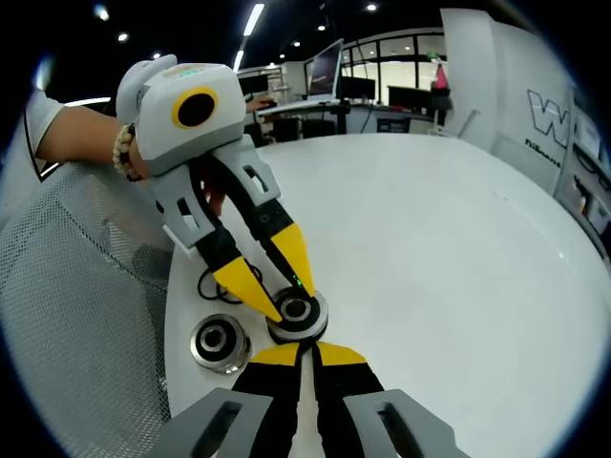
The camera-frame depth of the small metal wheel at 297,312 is 4.9 inches.
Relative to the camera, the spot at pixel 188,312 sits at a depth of 5.8 inches.
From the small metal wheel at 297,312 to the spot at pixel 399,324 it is 3.0 inches.
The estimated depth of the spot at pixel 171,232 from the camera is 4.0 inches.
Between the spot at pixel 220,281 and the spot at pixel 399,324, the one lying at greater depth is the spot at pixel 399,324.
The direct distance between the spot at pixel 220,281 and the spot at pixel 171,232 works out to 1.7 inches.
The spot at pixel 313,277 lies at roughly 6.8 inches from the camera.
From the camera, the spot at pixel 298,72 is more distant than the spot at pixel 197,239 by 127.7 inches.
